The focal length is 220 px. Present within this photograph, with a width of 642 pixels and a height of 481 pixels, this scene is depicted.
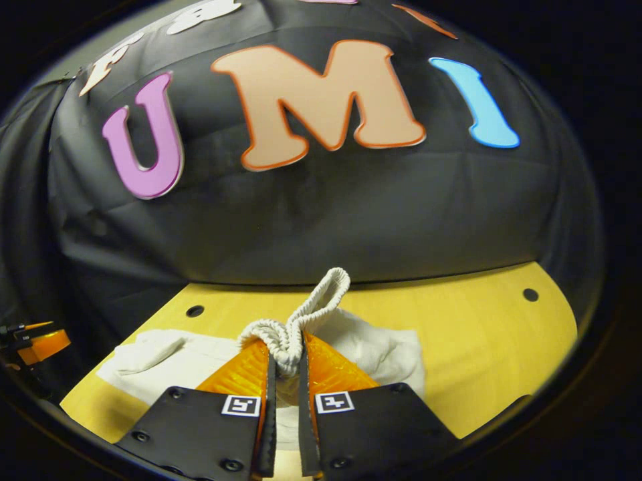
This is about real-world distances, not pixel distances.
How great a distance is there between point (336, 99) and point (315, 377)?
427mm

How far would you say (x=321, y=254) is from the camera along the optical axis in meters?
0.476

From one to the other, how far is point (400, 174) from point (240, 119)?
1.089 ft

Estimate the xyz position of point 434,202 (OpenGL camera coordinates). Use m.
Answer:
(0.239, 0.089, -0.398)

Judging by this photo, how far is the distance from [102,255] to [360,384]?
83.9 centimetres

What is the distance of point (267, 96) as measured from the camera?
12.00 inches

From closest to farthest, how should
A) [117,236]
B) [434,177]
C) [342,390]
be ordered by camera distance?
1. [342,390]
2. [434,177]
3. [117,236]

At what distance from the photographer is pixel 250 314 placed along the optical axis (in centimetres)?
49.2

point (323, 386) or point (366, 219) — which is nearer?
point (323, 386)

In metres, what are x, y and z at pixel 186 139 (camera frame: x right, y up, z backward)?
(-0.273, 0.249, -0.344)

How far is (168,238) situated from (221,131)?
0.361 meters

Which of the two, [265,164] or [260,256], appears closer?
[265,164]

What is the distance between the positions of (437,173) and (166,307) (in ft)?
2.792

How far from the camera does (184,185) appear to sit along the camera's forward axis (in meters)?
0.405

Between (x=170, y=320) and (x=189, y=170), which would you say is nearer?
(x=189, y=170)

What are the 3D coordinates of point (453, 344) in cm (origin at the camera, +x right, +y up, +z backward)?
(26.5, -21.6, -30.8)

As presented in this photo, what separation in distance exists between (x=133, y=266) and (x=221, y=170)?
0.507m

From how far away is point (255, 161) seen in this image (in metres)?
0.380

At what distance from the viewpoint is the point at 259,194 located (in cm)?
42.0

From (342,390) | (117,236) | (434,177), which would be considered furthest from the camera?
(117,236)

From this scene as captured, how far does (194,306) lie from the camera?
0.535 metres

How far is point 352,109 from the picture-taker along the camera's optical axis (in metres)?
0.320

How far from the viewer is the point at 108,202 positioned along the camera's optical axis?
40.2 cm
